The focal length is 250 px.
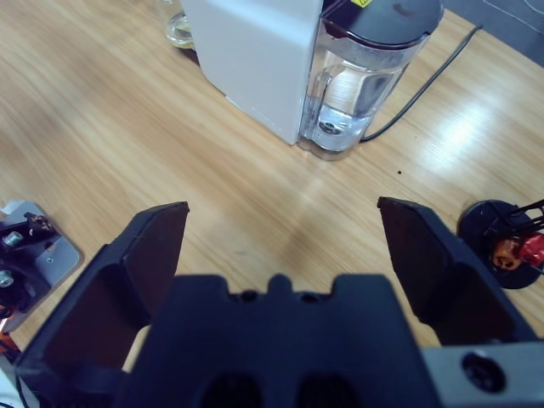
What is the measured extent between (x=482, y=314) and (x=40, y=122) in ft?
1.624

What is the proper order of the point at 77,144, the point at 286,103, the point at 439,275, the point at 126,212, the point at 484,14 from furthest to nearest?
the point at 484,14, the point at 77,144, the point at 126,212, the point at 286,103, the point at 439,275

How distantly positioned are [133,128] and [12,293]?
0.759 feet

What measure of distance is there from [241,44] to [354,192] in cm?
20.8

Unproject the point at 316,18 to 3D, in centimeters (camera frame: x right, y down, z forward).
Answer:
(2.8, -14.8, 18.7)

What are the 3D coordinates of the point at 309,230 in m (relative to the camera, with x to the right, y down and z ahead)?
(0.037, 0.018, 0.306)

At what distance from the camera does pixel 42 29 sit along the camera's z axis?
39.7 centimetres

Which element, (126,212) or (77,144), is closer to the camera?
(126,212)

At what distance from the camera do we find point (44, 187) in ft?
1.017

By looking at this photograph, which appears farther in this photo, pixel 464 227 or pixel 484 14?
pixel 484 14

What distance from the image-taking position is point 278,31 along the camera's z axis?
0.212 metres

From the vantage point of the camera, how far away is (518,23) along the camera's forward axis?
1.597 metres

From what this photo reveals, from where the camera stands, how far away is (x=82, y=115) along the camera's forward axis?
1.131 feet

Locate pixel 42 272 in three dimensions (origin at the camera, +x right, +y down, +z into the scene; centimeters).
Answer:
(-26.2, 6.2, 27.4)

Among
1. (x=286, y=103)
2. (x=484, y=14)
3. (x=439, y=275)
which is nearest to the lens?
(x=439, y=275)

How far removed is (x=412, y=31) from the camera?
183 millimetres

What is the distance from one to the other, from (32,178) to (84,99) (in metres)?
0.130

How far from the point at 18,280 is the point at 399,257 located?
0.357m

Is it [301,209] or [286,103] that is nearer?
[286,103]

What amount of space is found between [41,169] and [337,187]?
381mm

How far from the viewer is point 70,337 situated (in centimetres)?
5.8

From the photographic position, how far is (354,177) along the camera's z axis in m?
0.332

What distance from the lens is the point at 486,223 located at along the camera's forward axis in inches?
12.10
